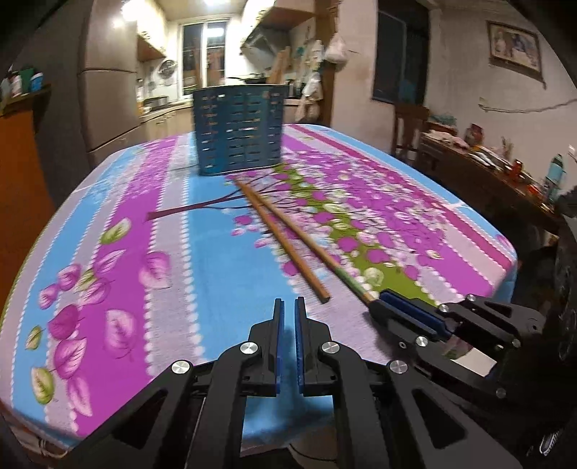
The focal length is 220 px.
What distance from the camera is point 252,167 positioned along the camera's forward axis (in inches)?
13.68

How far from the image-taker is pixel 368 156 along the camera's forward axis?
0.47 m

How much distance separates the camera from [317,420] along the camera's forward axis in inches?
3.70

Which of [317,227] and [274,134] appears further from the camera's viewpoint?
[274,134]

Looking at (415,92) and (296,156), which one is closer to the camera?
(296,156)

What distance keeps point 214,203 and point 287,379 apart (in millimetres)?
216

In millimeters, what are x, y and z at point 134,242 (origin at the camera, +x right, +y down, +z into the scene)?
(-163, -3, 197)

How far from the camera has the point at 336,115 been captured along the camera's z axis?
4.708ft

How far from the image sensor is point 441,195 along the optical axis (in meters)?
0.34

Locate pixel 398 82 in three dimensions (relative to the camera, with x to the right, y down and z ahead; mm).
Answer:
(1019, -1506, 1440)

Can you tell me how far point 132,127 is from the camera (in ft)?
2.83

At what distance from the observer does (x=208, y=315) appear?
0.14m

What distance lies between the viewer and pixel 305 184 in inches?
12.22

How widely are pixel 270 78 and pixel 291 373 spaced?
414mm

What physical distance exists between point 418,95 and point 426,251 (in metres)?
2.42

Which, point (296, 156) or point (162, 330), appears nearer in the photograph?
point (162, 330)

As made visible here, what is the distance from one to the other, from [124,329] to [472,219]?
48.3 cm
